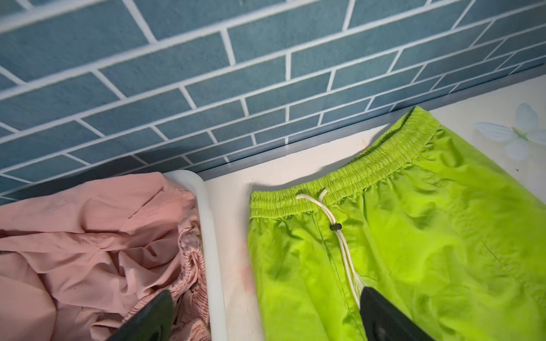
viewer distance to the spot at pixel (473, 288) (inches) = 9.8
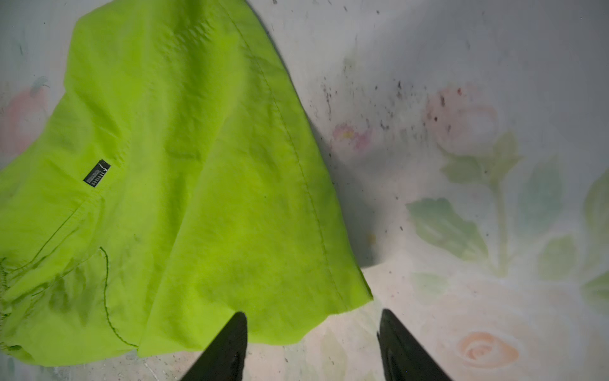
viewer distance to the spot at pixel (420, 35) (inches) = 5.3
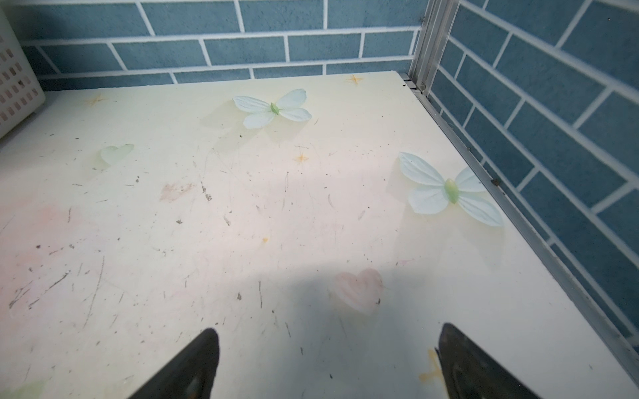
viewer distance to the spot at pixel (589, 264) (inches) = 8.3
